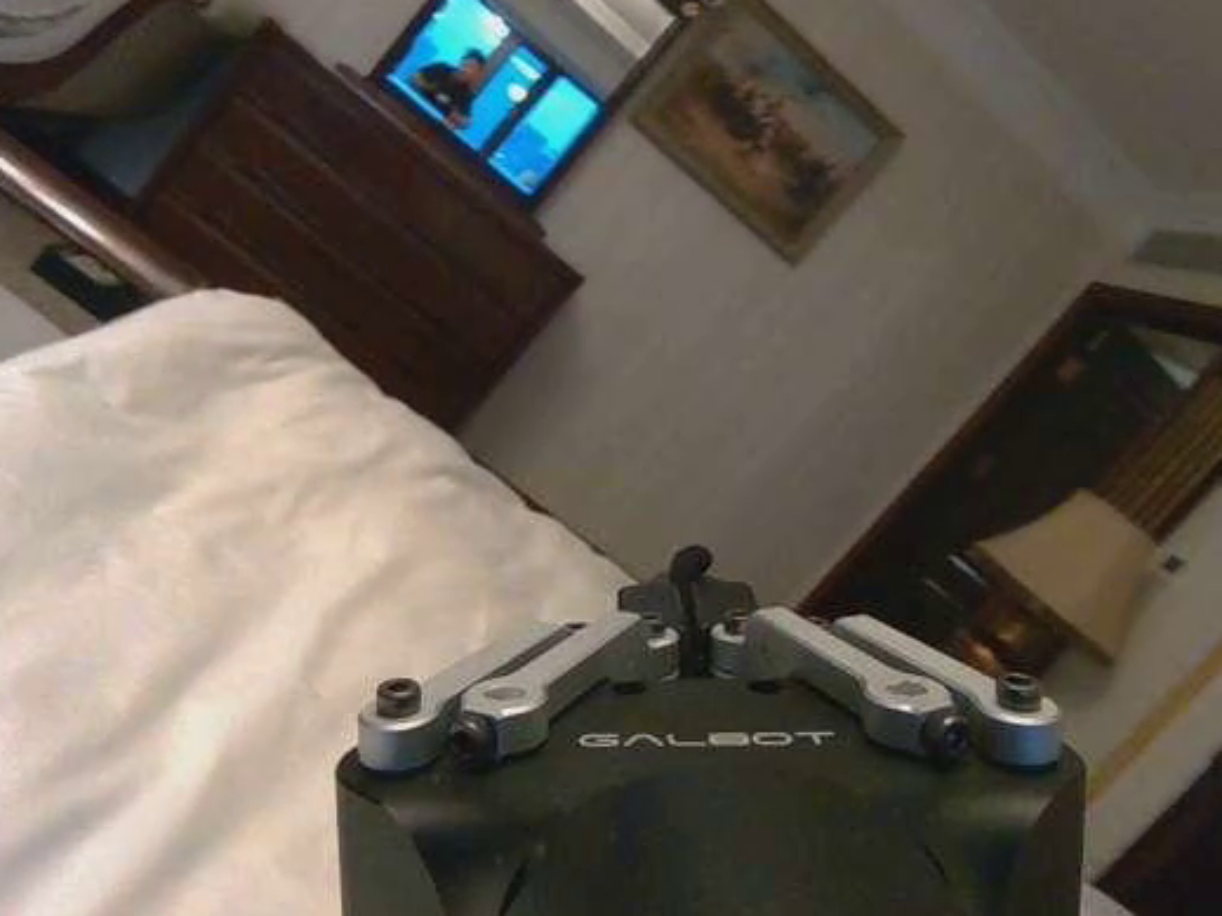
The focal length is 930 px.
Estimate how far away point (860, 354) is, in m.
3.547
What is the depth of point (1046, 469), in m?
3.341
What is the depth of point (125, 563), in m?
0.636
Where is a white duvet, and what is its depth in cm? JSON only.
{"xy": [161, 538], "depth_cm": 69.7}
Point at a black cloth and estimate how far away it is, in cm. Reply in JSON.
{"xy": [439, 81], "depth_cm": 309.2}
